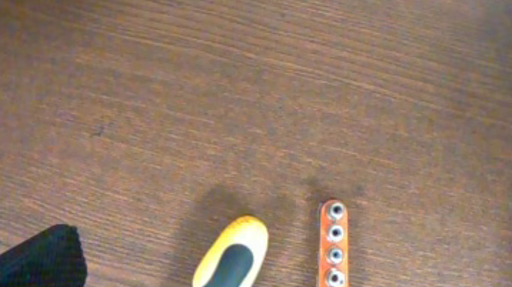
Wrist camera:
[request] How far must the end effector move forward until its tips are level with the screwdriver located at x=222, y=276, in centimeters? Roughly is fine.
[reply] 10 centimeters from the fingertips.
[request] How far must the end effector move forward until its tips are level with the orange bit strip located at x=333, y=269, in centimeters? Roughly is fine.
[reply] 12 centimeters from the fingertips.
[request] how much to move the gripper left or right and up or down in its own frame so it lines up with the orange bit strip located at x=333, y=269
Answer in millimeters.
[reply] It's 16 millimeters to the right and 138 millimeters down in the gripper's frame.
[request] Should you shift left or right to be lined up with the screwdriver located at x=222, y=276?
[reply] My answer: left.
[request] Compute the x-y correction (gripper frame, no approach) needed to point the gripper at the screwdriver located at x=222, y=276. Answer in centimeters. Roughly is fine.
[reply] Aligning the claw with the screwdriver located at x=222, y=276 in the gripper's frame takes 4 centimeters to the left and 13 centimeters down.
